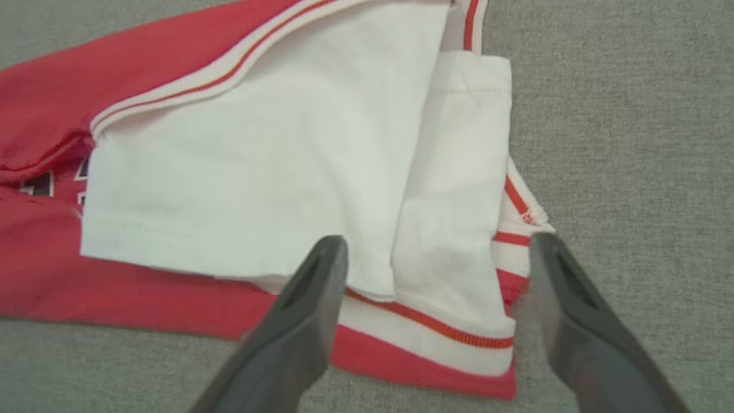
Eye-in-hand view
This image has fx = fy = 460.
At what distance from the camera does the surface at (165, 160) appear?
183 mm.
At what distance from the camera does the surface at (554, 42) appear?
188 mm.
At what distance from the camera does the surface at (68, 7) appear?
319 mm.
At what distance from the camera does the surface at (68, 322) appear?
219 mm.
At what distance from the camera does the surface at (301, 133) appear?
175 mm.
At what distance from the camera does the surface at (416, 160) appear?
169 mm.
